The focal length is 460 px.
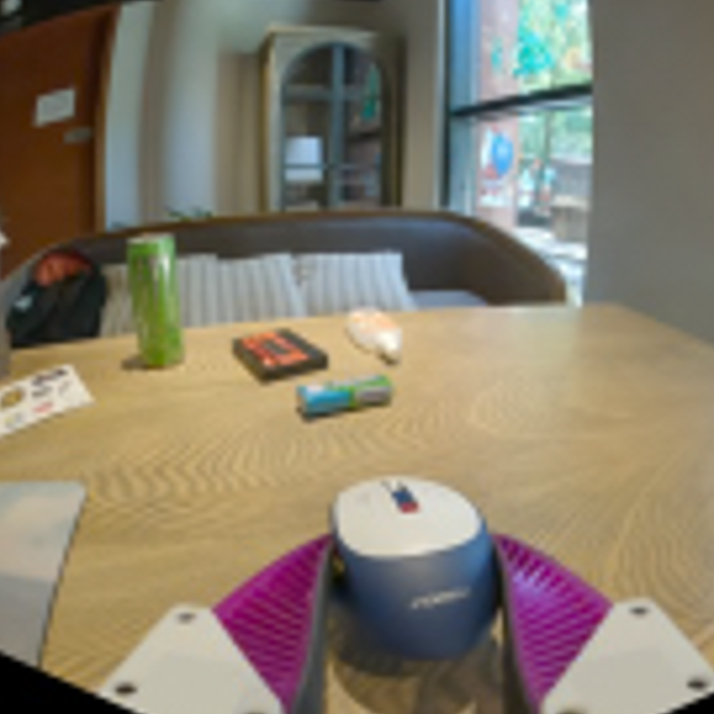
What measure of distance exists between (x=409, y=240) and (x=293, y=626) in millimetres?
1548

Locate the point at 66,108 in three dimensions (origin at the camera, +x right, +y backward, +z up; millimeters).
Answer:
(-2029, -2293, 1670)

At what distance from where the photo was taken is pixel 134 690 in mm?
64

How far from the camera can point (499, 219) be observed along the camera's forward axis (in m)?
2.14

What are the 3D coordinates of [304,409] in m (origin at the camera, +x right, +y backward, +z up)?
(-0.046, -0.395, -0.045)

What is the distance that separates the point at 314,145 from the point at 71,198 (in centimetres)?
168.9

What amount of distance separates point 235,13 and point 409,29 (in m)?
1.17

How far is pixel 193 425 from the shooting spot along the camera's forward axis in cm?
39.0

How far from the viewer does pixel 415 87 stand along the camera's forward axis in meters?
2.40

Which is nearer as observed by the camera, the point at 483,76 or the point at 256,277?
the point at 256,277

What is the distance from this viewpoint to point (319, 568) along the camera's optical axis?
12.7cm

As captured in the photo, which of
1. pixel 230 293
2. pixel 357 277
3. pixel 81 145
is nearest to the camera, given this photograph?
pixel 230 293

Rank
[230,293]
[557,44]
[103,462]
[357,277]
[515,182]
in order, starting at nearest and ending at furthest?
[103,462]
[230,293]
[357,277]
[557,44]
[515,182]

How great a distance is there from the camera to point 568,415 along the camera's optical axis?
1.290 feet

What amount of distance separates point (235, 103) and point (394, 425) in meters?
2.90

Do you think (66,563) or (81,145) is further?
(81,145)

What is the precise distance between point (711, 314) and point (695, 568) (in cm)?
107.6

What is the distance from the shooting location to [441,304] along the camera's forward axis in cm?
145.3

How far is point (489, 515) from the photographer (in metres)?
0.28

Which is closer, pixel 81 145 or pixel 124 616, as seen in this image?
pixel 124 616

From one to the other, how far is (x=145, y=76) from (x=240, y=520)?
3.17 m

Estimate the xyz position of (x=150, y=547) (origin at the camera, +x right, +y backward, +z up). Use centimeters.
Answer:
(-13.0, -24.7, -11.5)

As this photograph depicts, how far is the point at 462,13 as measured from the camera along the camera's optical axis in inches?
79.62
